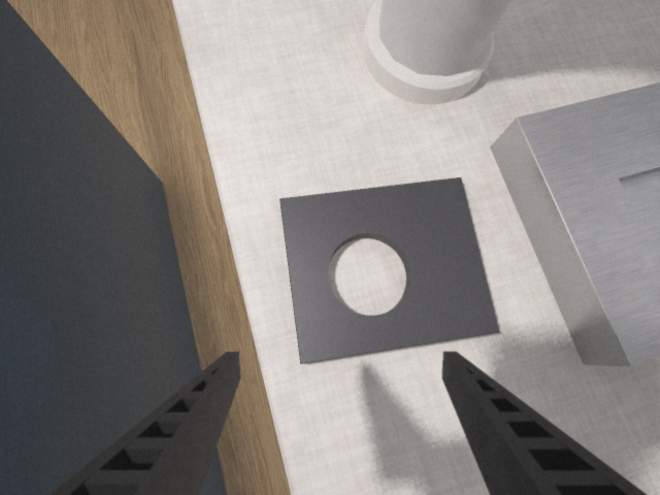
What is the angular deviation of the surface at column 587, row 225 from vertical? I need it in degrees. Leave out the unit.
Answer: 90
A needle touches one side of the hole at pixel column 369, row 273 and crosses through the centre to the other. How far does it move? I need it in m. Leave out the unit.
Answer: 0.049
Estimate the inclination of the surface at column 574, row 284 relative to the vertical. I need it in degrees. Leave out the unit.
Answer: 0
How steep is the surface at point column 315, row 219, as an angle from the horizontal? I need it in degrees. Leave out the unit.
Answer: 0
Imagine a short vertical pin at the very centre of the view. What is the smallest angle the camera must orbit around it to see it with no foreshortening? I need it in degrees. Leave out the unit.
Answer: 75
